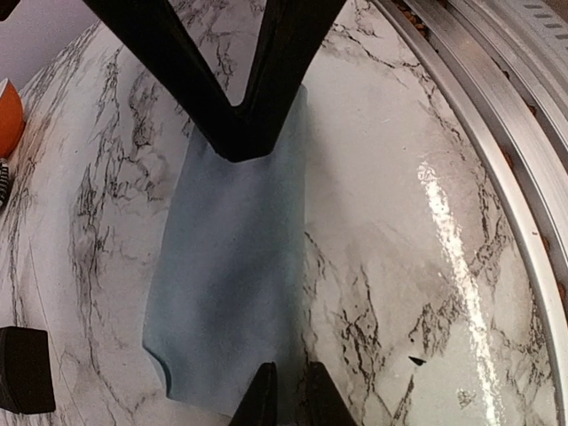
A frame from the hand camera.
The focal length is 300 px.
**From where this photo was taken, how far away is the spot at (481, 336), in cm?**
8.3 centimeters.

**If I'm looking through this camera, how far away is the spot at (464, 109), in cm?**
11.2 centimeters.

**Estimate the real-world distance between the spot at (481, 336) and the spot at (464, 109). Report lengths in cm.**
9.5 centimeters.

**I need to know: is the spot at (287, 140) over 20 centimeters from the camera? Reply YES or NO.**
NO.

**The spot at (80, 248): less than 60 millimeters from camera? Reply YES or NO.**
NO.

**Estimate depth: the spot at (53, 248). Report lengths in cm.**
16.1 centimeters.

